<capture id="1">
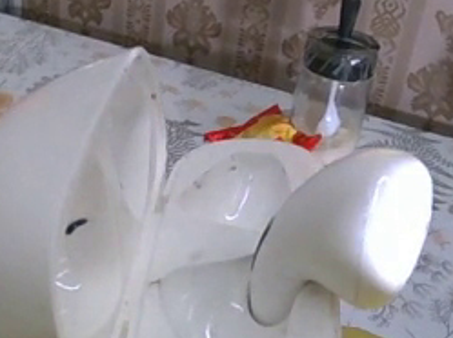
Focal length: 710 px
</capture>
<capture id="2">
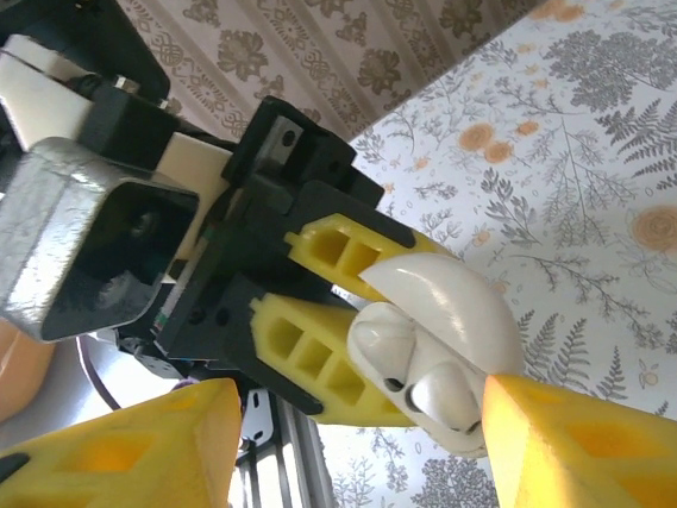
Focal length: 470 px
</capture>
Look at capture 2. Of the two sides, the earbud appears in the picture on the right.
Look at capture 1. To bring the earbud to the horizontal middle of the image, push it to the left.
